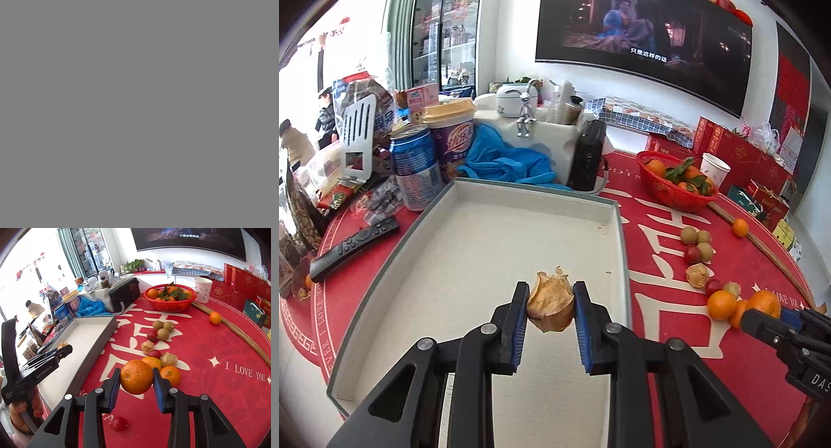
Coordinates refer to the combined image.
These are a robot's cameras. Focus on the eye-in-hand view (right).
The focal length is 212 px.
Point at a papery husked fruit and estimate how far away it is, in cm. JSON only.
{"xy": [551, 303], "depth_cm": 10.0}
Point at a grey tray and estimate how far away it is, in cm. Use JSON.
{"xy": [616, 221], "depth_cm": 22.5}
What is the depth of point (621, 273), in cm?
17.3
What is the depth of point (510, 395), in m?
0.117
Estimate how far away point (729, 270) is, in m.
0.217
